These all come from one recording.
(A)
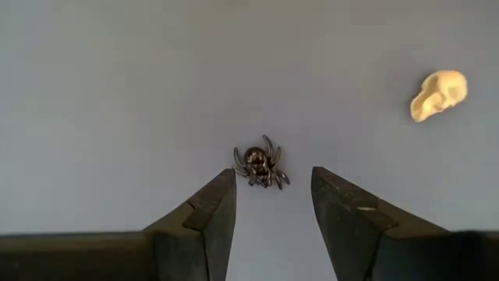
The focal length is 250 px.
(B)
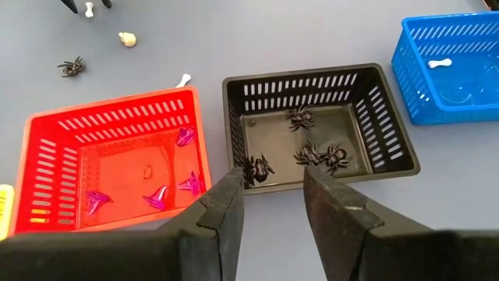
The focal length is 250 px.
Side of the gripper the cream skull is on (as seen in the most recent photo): left
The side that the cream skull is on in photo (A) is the right.
